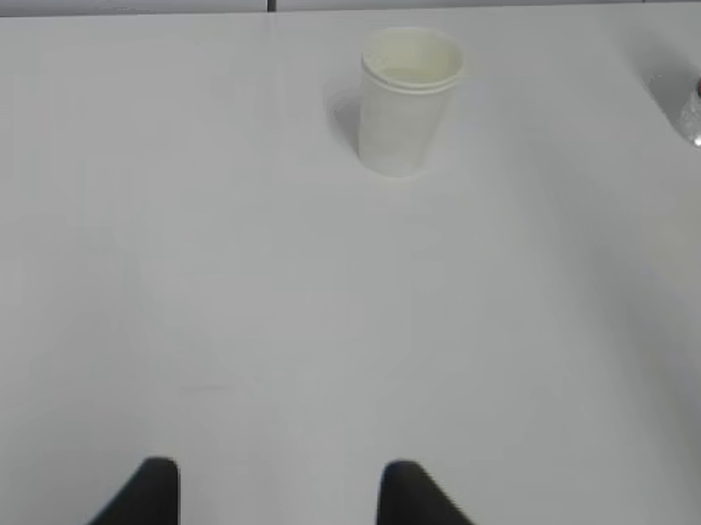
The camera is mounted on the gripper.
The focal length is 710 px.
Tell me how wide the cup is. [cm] 5.8cm
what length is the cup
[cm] 10.5cm
